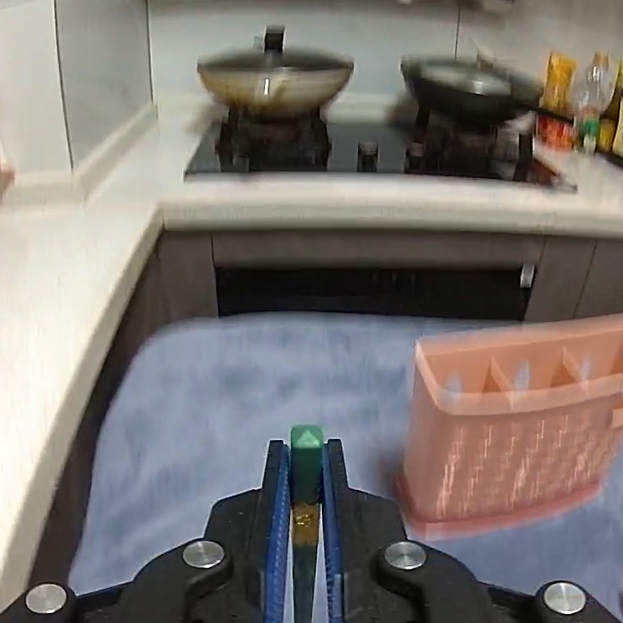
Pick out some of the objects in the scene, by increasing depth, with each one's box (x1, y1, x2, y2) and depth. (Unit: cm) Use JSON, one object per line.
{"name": "stainless steel pot", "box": [197, 28, 354, 117], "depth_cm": 86.7}
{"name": "black wok", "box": [401, 58, 543, 129], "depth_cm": 90.7}
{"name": "black gas stove", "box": [186, 115, 576, 191], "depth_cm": 98.4}

